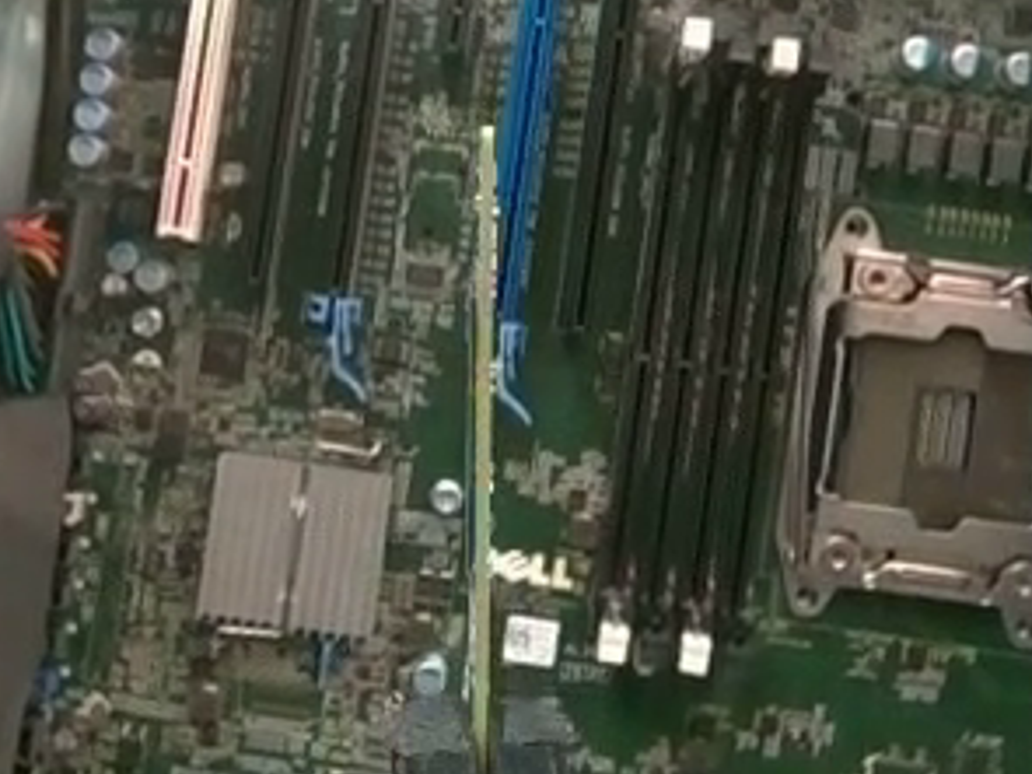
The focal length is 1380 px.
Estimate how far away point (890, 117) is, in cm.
35.1
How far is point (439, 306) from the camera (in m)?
0.35
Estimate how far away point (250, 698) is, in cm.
34.9
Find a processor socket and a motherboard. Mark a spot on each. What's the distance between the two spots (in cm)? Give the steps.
Processor socket: at (946, 390), depth ≈ 34.6 cm
Motherboard: at (837, 390), depth ≈ 34.5 cm
Difference in the image plane ≈ 2.8 cm
Depth difference = 34.6 − 34.5 = 0.1 cm
Straight-line distance = √(difference in the image plane² + depth difference²) = √(2.8² + 0.1²) = 2.8 cm
